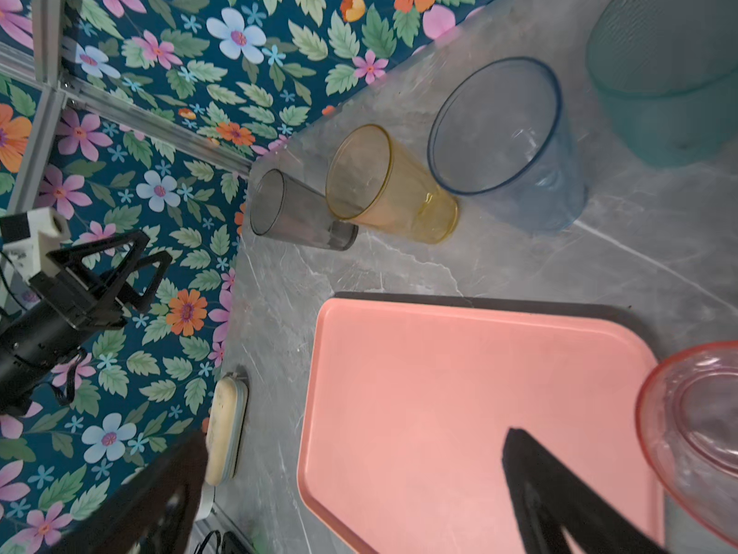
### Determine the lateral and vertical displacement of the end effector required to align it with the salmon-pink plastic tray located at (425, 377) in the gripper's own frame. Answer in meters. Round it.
Shift 0.09 m to the right and 0.16 m down.

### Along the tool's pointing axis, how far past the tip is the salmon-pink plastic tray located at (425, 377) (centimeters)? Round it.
It's 20 cm.

